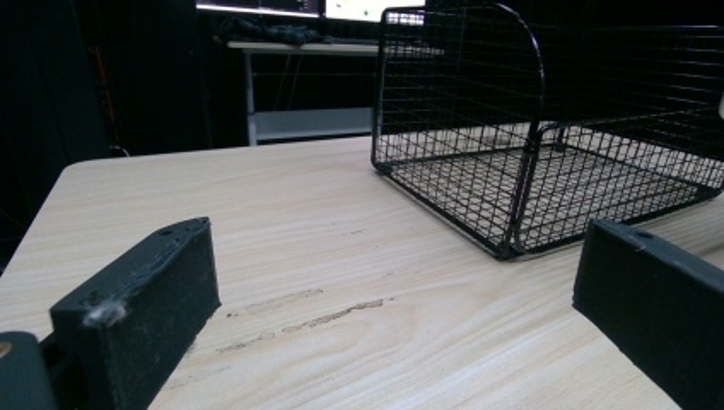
> Checking: how far is the point at (523, 236) from my camera right now? (in mm) Tell me briefly.
304 millimetres from the camera.
> how much further is the point at (292, 127) than the point at (168, 306) from the cam
(in mm) Tell me briefly.
by 1817 millimetres
> Of the point at (262, 363) and the point at (424, 197), which one is farther from the camera? Answer in a sentence.
The farther one is the point at (424, 197).
> please estimate depth for the point at (607, 383)
(in mm) Answer in a sentence.
The point at (607, 383) sits about 176 millimetres away.
> Estimate the camera's range to the point at (166, 386). (in mm) Answer in a sentence.
I'd estimate 164 millimetres.
> Quick check: how far is the point at (168, 306) from the point at (424, 197)? (in mm) Answer in a sentence.
It comes to 297 millimetres.
